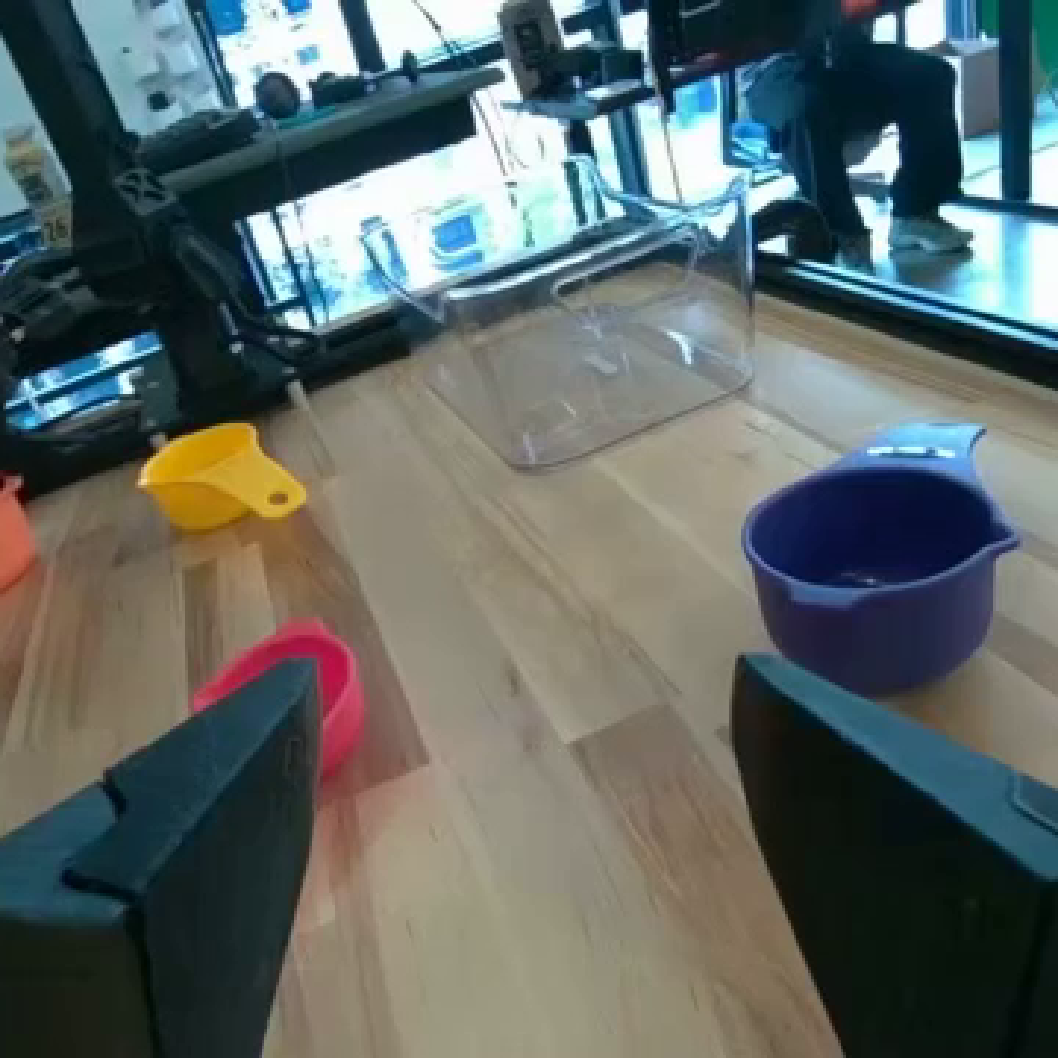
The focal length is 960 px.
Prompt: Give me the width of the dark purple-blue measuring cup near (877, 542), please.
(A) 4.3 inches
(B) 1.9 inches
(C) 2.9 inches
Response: C

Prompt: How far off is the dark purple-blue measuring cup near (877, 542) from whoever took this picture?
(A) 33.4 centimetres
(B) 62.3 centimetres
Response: A

